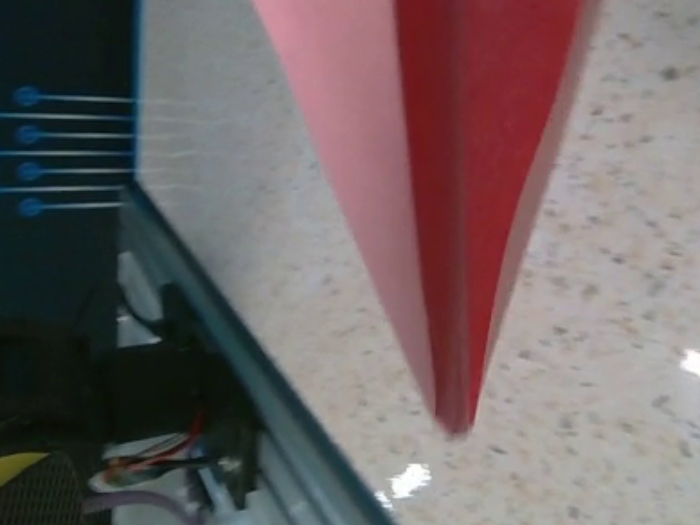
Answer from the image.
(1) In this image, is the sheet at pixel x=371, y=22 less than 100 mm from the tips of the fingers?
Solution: yes
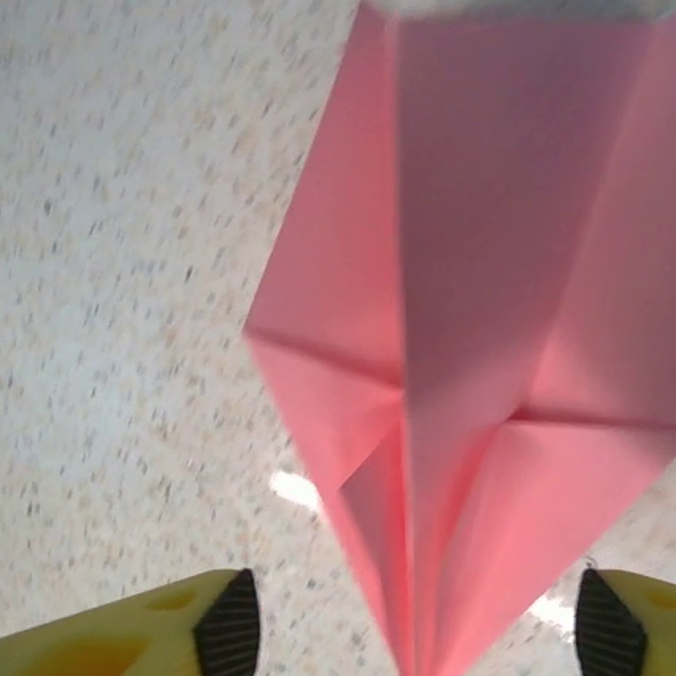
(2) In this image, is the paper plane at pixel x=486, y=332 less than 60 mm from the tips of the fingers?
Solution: no
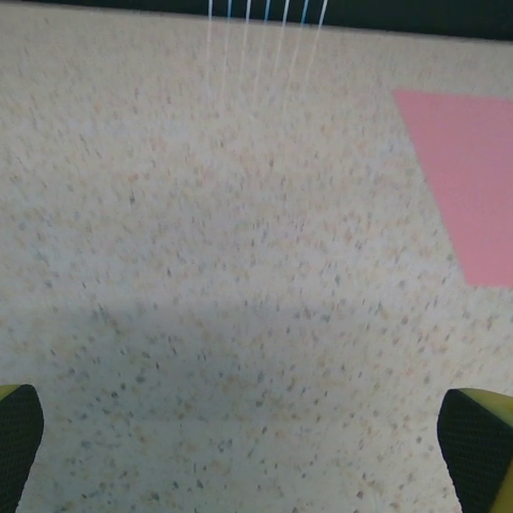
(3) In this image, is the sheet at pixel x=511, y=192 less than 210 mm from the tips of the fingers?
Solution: no
